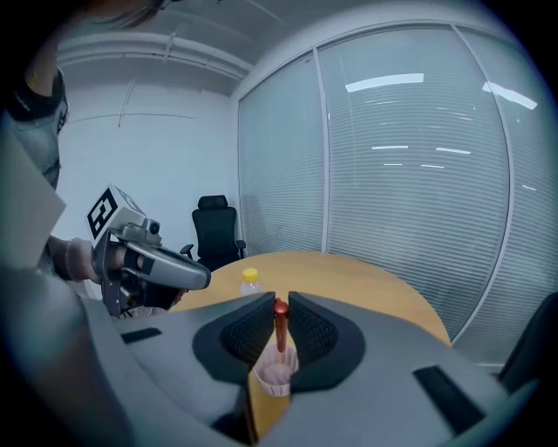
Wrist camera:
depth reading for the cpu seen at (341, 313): Not in this picture.
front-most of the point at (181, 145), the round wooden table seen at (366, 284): The round wooden table seen at (366, 284).
